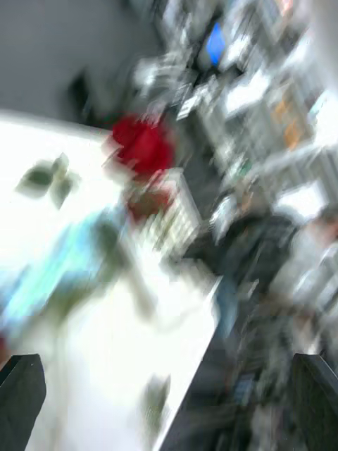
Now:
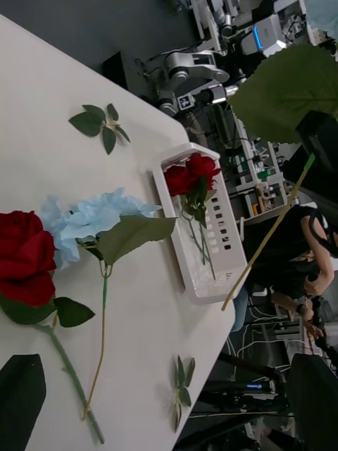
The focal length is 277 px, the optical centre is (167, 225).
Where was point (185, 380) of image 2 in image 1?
[159, 403]
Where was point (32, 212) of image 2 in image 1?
out of view
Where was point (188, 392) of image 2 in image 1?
[163, 414]
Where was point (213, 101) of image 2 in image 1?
[179, 114]
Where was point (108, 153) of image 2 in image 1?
[60, 206]
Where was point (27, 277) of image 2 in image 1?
out of view
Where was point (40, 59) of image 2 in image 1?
out of view
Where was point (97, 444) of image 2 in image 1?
out of view
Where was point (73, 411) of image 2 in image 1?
out of view
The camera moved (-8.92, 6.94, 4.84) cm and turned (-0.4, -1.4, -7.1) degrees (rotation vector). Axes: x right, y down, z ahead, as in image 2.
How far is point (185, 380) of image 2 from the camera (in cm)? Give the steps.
Match in image 1: (159, 403)
Lens distortion: small
With the camera's turn undone = (159, 403) rotated by (0.4, 1.4, 7.1) degrees = (144, 398)
Disparity in x = 144 - 185 = -41 px
Pixels from centre = 144 - 167 = -23 px
Depth = (focal length · move right - pixels from centre · move ahead) / disparity = (277 · (-8.92) - (-23) · 4.84) / (-41) = (-2470.84 - (-111.32)) / (-41) = -2359.52 / (-41) = 57.5 cm
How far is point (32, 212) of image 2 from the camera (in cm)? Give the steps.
Match in image 1: out of view, so can't triangulate
Estimated depth ≈ 27.7 cm
